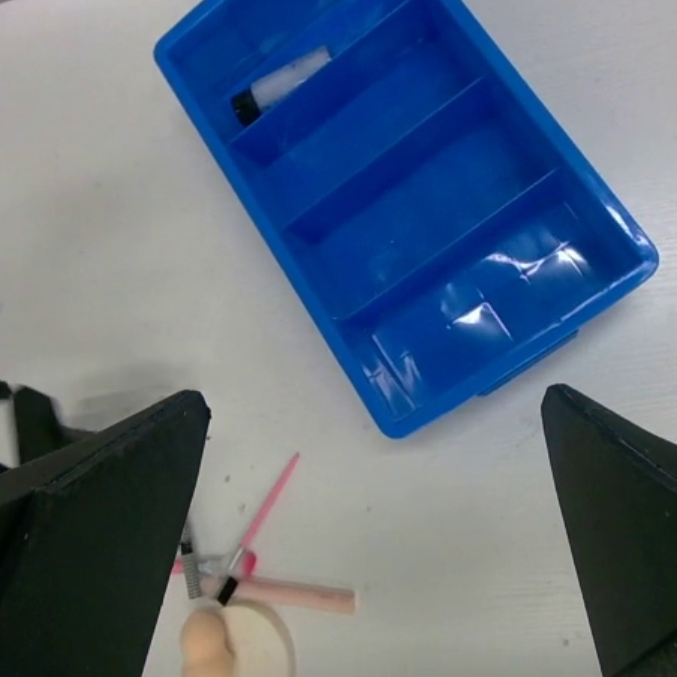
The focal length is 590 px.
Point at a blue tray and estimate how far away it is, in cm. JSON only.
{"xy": [415, 246], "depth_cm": 45.8}
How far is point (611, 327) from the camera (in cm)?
42.3
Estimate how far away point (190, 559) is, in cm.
47.9
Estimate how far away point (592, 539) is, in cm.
11.4
